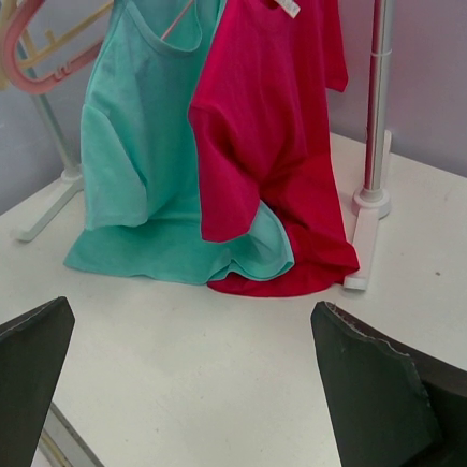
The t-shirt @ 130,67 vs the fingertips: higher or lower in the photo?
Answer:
The t-shirt @ 130,67 is higher in the photo.
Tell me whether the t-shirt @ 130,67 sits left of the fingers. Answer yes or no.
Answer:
yes
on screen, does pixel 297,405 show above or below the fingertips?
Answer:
Pixel 297,405 appears below the fingertips in the picture.
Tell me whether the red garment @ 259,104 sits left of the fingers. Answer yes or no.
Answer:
no
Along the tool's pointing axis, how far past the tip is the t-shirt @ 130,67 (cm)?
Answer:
40.1 cm in the pointing direction.
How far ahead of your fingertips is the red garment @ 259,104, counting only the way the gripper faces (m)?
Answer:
It's 0.379 m.
